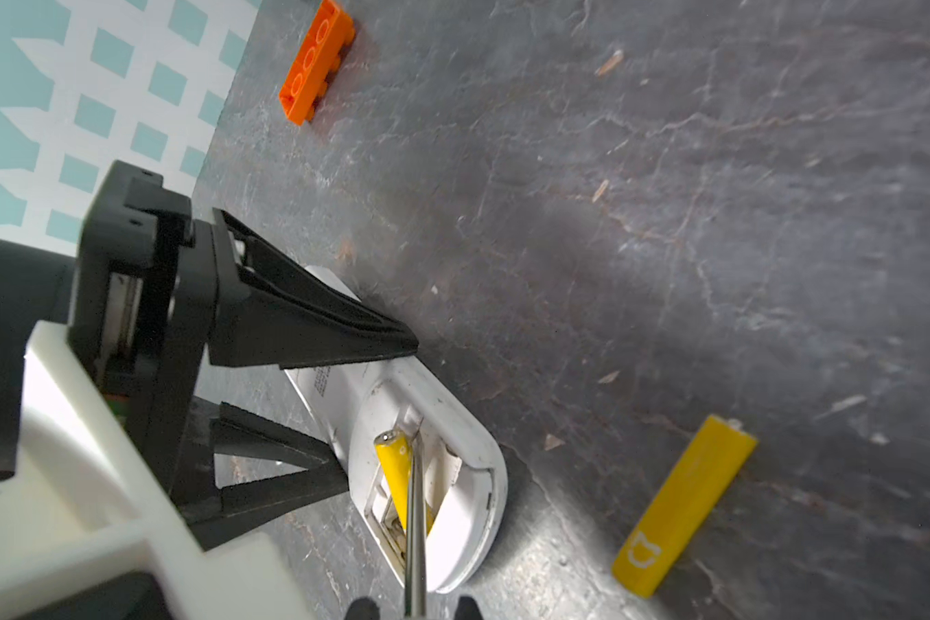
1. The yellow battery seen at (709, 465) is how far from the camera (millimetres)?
The depth of the yellow battery seen at (709, 465) is 101mm.
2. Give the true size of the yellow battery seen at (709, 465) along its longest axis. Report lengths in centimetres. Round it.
The longest side of the yellow battery seen at (709, 465) is approximately 4cm.
